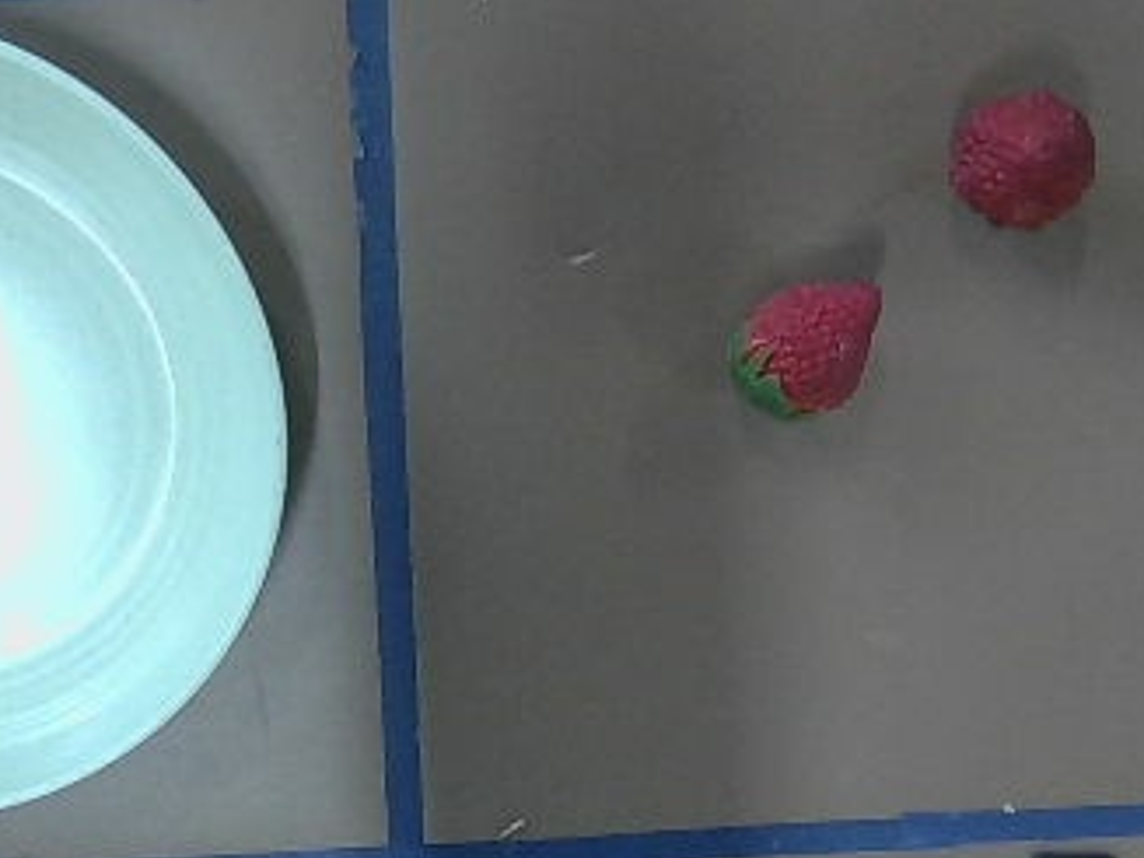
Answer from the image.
Any idea how wide the strawberry at 806,344 is? (Unit: metres) Just the number. Answer: 0.03
I'd like the distance from the camera to the strawberry at 806,344. (Unit: metres) Just the number. Answer: 0.39
